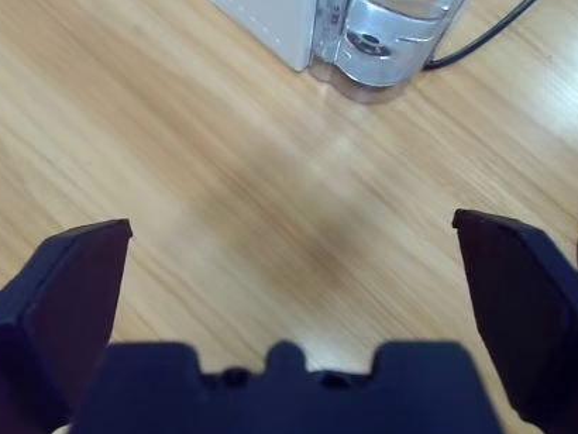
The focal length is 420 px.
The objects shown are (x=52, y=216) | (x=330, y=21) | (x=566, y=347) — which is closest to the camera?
(x=566, y=347)

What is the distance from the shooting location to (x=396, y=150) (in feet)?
1.018

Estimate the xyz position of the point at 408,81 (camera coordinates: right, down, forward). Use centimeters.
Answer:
(8.4, -9.6, 30.4)

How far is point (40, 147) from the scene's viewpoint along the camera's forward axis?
30.1 cm

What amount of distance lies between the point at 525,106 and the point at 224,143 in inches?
8.89

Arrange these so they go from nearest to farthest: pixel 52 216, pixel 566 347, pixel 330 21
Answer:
pixel 566 347 → pixel 330 21 → pixel 52 216

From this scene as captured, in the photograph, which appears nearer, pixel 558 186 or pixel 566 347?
pixel 566 347

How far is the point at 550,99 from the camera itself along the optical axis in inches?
12.74

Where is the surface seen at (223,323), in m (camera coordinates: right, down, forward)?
(-0.044, 0.071, 0.276)

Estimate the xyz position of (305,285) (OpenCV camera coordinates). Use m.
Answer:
(0.011, 0.047, 0.284)

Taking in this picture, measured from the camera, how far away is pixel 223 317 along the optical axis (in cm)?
27.7

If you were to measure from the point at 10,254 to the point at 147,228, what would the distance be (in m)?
0.094

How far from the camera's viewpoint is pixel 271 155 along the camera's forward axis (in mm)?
306

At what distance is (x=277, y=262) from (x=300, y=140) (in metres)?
0.092

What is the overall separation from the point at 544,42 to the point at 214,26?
25.5 centimetres

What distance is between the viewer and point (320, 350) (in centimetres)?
27.4

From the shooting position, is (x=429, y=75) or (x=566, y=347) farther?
(x=429, y=75)

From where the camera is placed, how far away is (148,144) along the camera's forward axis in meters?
0.305

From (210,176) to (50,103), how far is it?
5.15 inches

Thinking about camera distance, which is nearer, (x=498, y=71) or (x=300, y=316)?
(x=300, y=316)

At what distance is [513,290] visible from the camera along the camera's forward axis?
9.0 cm

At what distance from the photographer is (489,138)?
12.39 inches

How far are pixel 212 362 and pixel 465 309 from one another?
0.577 feet
